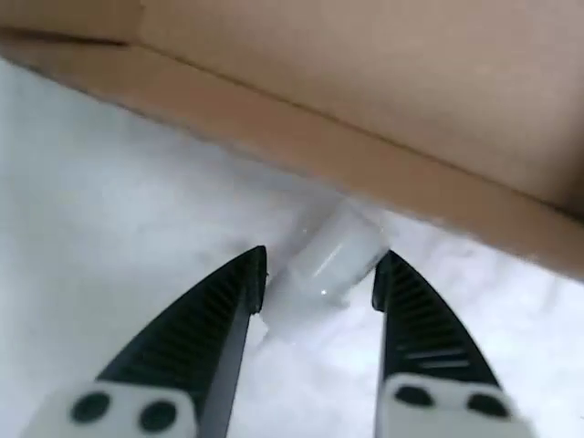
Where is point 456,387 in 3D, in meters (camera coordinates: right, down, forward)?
(0.031, 0.032, 0.077)

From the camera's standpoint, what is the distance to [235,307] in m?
0.106

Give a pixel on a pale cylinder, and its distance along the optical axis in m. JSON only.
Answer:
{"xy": [333, 245], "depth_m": 0.123}

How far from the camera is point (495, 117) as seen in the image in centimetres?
12.6

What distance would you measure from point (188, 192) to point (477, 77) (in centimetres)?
9.9

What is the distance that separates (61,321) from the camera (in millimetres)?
168

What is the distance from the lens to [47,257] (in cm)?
16.1

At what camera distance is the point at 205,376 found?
0.274ft

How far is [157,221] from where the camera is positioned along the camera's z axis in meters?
0.150

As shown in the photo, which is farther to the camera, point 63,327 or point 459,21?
point 63,327

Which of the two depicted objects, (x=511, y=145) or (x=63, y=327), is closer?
(x=511, y=145)

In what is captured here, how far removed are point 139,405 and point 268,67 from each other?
0.099m

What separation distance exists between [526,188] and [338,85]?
0.068 meters

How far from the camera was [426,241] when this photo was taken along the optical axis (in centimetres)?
13.8

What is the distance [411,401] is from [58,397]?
0.062 meters

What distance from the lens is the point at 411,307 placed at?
0.338 ft

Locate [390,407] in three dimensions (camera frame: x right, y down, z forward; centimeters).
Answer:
(1.8, 3.3, 7.2)

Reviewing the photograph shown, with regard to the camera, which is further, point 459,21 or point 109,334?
point 109,334

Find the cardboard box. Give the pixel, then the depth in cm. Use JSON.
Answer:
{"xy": [365, 83], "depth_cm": 12.7}
